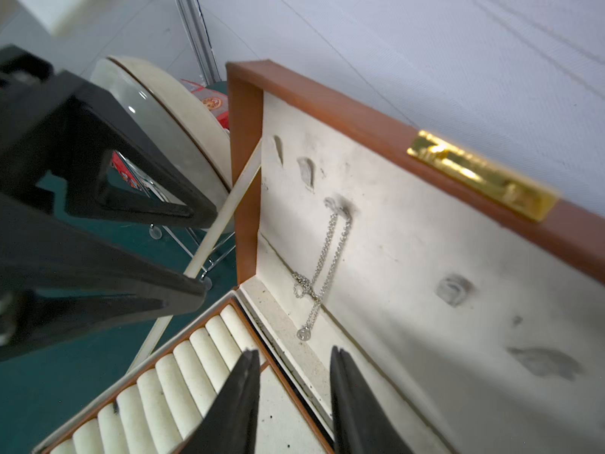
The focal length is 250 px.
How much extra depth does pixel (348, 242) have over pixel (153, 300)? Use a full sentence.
The distance from the camera to pixel (348, 242) minus the distance to pixel (153, 300) comes out to 25 millimeters.
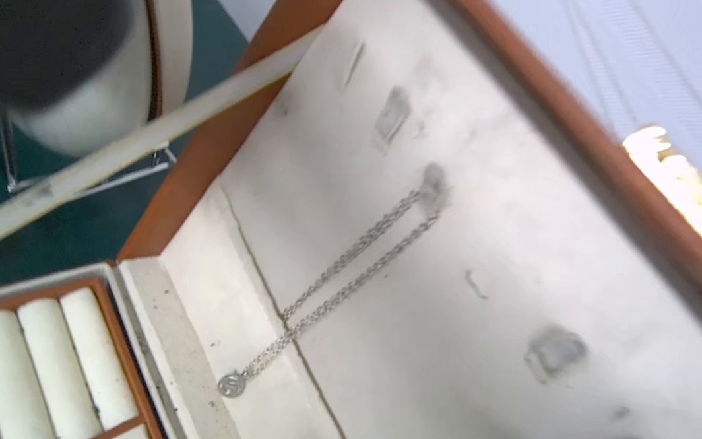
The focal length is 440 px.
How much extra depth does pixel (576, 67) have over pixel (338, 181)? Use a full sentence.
The distance from the camera to pixel (576, 67) minus the distance to pixel (338, 181) comes out to 132 millimeters.
